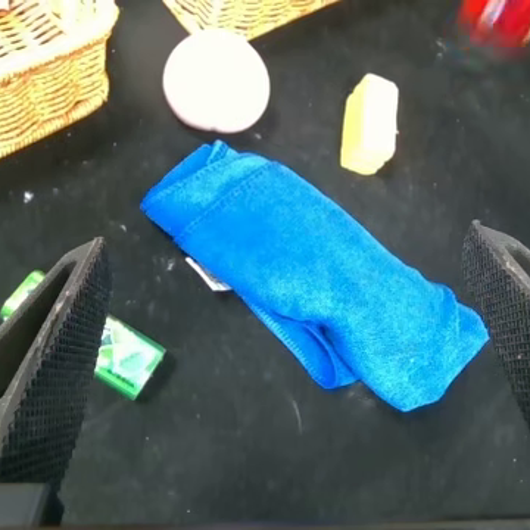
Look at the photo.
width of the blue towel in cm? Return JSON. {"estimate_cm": 8.2}
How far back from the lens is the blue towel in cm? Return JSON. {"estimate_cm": 25.2}
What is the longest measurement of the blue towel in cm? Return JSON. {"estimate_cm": 19.8}
